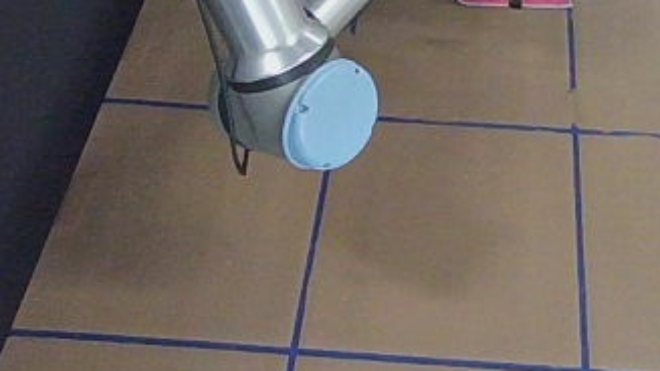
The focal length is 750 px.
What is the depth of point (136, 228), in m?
1.130
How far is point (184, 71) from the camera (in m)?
1.309
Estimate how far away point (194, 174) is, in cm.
118.9
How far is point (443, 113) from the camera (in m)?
1.260
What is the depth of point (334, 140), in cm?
76.1
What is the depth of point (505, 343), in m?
1.031
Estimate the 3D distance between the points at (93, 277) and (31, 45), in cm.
39.7
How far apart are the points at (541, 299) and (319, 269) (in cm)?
32.6
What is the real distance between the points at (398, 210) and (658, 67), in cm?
54.0
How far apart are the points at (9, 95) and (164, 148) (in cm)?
23.7
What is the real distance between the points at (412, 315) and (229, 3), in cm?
54.0
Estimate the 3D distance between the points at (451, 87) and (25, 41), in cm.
68.4
